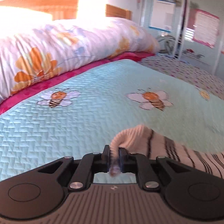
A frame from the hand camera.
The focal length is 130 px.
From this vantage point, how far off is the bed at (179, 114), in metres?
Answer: 0.371 metres
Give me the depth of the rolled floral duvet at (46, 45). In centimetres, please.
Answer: 33.3 centimetres
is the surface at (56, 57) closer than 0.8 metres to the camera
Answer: yes
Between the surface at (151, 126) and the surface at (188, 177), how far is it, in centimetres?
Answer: 26.9 centimetres
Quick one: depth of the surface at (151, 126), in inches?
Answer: 12.6 inches
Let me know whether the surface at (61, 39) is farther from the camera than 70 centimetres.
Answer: no
